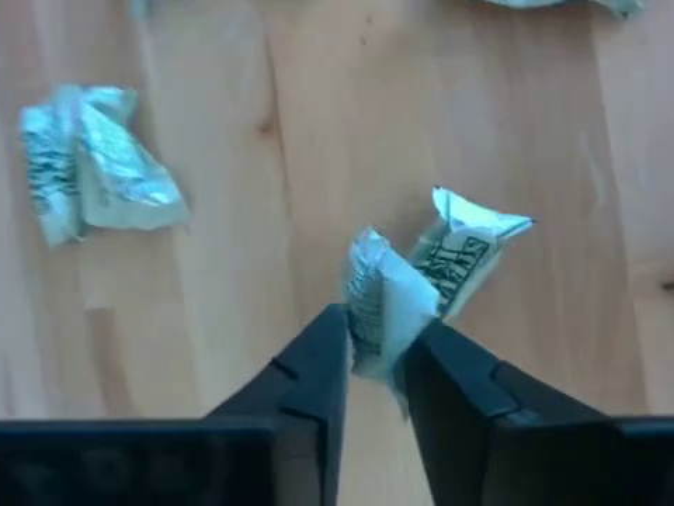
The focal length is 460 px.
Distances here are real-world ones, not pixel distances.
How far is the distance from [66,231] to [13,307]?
50mm

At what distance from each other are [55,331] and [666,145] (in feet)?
0.671

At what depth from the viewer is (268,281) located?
14.4cm

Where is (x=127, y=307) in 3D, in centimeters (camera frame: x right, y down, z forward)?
(-7.4, 1.9, 16.1)

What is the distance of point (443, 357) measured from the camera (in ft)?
0.258

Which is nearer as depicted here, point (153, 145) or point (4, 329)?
point (153, 145)

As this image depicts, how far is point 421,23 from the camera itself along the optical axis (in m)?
0.126

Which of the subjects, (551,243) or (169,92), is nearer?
(551,243)

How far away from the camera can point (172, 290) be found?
15.5 cm

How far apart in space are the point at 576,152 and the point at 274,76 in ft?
0.290

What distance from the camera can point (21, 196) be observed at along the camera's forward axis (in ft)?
0.568

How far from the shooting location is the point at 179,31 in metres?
0.149

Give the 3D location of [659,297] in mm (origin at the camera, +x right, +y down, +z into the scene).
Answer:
(80, 11, 113)

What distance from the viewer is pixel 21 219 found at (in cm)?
17.4

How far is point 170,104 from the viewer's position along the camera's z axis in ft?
0.496

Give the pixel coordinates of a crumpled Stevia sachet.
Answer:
(433,287)

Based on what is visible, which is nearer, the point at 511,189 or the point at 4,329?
the point at 511,189

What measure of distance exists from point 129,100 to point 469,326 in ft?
0.428
